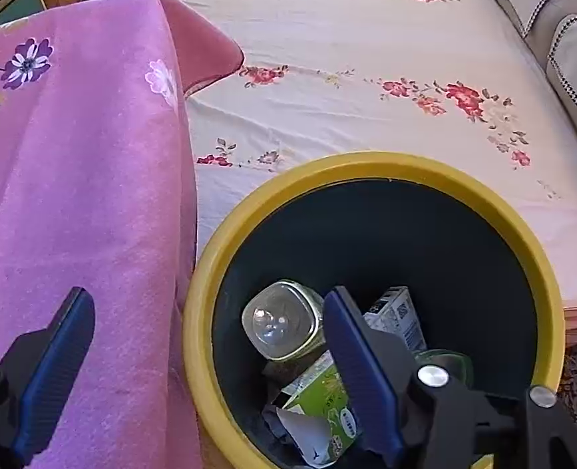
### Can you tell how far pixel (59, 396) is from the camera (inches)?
Approximately 3.1 in.

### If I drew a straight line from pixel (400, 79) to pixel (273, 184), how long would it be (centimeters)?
Approximately 98.4 cm.

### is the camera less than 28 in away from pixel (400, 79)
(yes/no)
No.

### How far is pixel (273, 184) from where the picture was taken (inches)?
Approximately 10.5 in.

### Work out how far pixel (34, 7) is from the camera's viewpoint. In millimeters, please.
Approximately 1507 mm.

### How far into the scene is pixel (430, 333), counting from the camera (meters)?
Approximately 0.370 m.

